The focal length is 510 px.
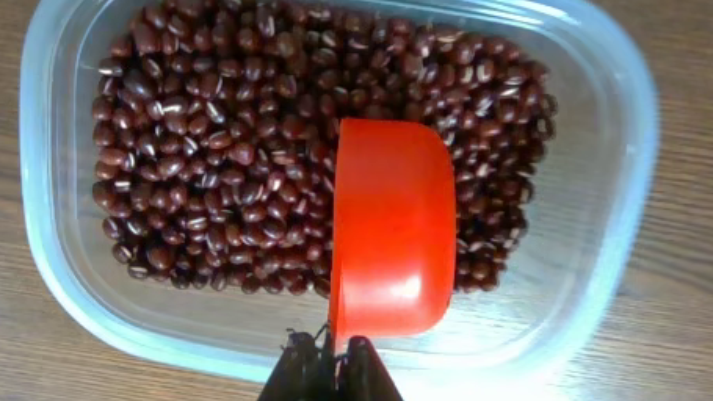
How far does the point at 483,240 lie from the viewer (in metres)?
0.172

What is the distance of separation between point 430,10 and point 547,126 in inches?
2.23

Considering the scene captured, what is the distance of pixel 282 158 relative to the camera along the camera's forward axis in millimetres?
147

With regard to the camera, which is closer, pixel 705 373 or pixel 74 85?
pixel 74 85

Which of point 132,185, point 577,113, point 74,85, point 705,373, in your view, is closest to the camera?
point 74,85

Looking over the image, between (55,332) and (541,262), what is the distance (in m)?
0.218

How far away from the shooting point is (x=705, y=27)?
7.54 inches

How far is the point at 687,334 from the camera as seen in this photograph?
0.230 m

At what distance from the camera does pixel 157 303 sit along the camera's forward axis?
16.0 cm

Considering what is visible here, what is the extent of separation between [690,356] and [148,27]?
257 millimetres

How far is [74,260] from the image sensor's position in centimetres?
14.2

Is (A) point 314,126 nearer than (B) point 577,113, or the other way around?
(A) point 314,126

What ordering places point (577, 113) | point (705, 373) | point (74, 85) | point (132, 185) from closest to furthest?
1. point (74, 85)
2. point (132, 185)
3. point (577, 113)
4. point (705, 373)

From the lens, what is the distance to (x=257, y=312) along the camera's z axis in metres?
0.223

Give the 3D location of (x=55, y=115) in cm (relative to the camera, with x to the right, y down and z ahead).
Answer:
(-7.9, -2.2, 12.9)

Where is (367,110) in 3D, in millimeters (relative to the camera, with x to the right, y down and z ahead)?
(3, -26, 148)

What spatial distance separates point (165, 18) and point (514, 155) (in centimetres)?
11.4

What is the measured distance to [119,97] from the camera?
142mm

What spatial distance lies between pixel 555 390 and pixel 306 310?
4.73 inches

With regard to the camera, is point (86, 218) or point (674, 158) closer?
point (86, 218)

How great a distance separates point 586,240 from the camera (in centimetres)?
21.6

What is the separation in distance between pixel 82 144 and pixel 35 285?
0.390 feet

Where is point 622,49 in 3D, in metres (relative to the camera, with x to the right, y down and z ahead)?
(0.063, -0.036, 0.121)
